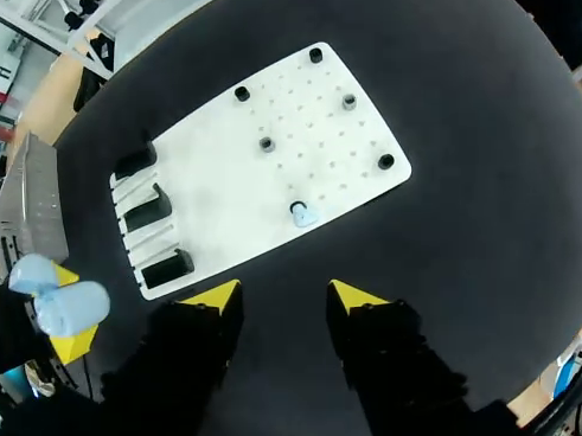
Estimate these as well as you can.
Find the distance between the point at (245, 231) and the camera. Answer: 21.5 cm
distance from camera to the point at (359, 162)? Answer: 20.0 cm
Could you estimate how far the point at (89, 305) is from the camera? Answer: 8.5 cm
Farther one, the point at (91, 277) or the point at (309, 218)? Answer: the point at (91, 277)
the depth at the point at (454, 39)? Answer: 18.3 cm
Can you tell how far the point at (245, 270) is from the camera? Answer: 21.9 cm
